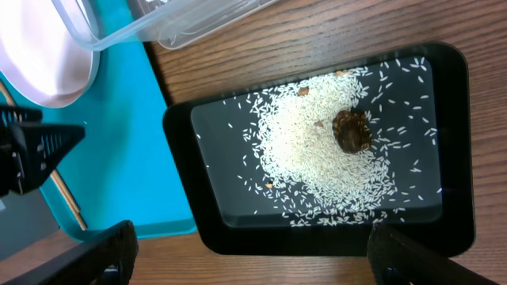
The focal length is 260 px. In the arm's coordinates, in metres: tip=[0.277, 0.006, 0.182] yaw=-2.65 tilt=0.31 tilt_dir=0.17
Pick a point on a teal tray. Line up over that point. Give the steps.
Teal tray: at (119, 172)
Going straight down, the gripper lands at: (305, 119)
Error right in the image ≈ -0.262 m
Error up in the image ≈ -0.104 m
Image right, in the arm's axes = (cos(yaw), sin(yaw)) = (cos(-2.65), sin(-2.65)) = (-0.882, -0.472)
Image up, in the arm's axes = (-sin(yaw), cos(yaw)) = (0.472, -0.882)
Move = error right × image right + error up × image up = -0.262 × (-0.882, -0.472) + (-0.104) × (0.472, -0.882) = (0.182, 0.215) m
Goal = tip + move = (0.277, 0.006) + (0.182, 0.215) = (0.459, 0.221) m
Length of the move = √(0.182² + 0.215²) = 0.282 m
Already lined up (within 0.02 m)? 0.282 ≥ 0.02, so no
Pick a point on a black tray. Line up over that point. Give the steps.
Black tray: at (439, 225)
Going straight down, the gripper lands at: (305, 119)
Error right in the image ≈ 0.139 m
Error up in the image ≈ -0.095 m
Image right, in the arm's axes = (cos(yaw), sin(yaw)) = (cos(-2.65), sin(-2.65)) = (-0.882, -0.472)
Image up, in the arm's axes = (-sin(yaw), cos(yaw)) = (0.472, -0.882)
Move = error right × image right + error up × image up = 0.139 × (-0.882, -0.472) + (-0.095) × (0.472, -0.882) = (-0.167, 0.018) m
Goal = tip + move = (0.277, 0.006) + (-0.167, 0.018) = (0.110, 0.024) m
Length of the move = √((-0.167)² + 0.018²) = 0.168 m
Already lined up (within 0.02 m)? 0.168 ≥ 0.02, so no
